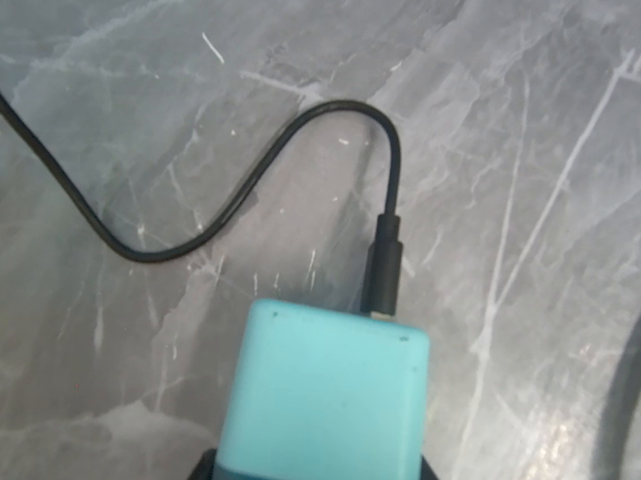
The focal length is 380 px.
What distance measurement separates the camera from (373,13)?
123 mm

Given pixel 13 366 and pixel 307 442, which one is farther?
pixel 13 366

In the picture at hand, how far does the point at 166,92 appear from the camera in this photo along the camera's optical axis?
118 millimetres

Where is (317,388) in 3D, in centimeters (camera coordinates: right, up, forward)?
(-0.1, -2.8, 7.6)

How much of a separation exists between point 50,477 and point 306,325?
81 millimetres

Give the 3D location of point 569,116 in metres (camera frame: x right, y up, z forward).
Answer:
(0.074, 0.035, 0.117)

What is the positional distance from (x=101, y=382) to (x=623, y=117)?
0.166 m

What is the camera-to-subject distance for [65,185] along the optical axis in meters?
0.112

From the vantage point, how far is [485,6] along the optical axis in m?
0.124

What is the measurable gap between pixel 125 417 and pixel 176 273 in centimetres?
3.8

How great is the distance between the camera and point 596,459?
0.099 m

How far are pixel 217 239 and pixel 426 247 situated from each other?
6.0cm

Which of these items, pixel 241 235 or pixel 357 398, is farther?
pixel 241 235

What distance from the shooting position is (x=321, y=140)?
0.115 meters

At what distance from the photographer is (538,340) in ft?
0.342

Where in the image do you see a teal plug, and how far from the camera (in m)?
(322, 408), 0.075 m

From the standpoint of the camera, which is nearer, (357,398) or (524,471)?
(357,398)

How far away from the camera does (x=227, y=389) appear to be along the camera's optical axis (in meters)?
0.102
